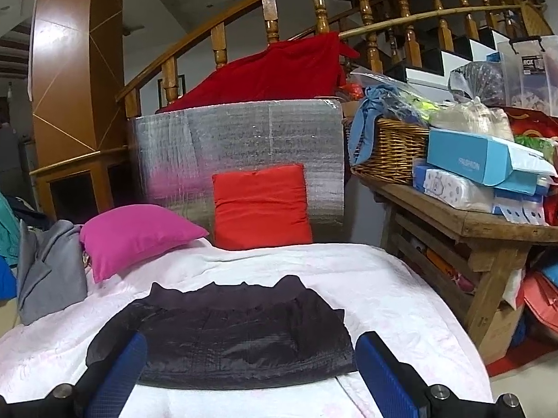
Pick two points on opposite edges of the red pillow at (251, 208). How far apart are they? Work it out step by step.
Physical span ≈ 40.5 cm
Edges: (215, 212), (307, 203)
Span in pixels = √((307 - 215)² + (212 - 203)²) = 92 px
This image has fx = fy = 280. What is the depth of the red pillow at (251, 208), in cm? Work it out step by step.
Distance from the camera = focal length × physical span / span in pixels = 280 × 40.5 / 92 = 123.3 cm
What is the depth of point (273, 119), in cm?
117.3
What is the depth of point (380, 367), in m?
0.090
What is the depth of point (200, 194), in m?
1.358
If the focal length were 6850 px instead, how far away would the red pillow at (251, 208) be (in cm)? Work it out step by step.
Distance from the camera = focal length × physical span / span in pixels = 6850 × 40.5 / 92 = 3015.5 cm
